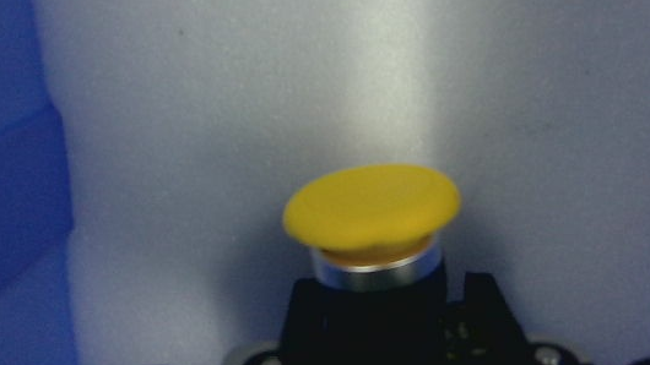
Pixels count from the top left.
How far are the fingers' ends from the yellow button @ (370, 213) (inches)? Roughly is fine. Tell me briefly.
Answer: The gap between the jaw tips and the yellow button @ (370, 213) is about 2 inches.
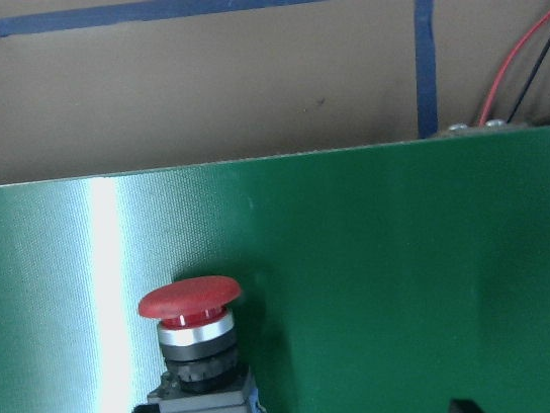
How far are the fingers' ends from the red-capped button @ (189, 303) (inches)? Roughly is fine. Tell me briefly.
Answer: The gap between the jaw tips and the red-capped button @ (189, 303) is about 2 inches.
